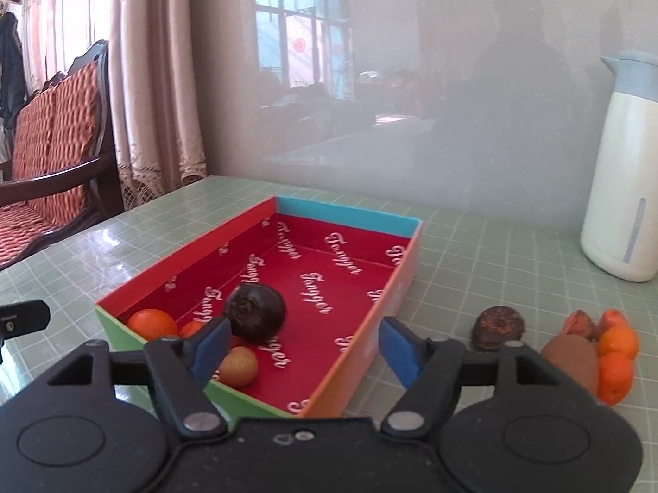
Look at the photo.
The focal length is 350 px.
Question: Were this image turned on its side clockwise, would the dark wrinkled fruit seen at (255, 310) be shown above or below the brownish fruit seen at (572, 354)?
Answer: Above

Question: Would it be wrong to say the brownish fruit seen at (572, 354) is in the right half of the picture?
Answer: No

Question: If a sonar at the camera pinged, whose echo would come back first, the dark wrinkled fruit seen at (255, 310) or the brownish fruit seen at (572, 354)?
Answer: The brownish fruit

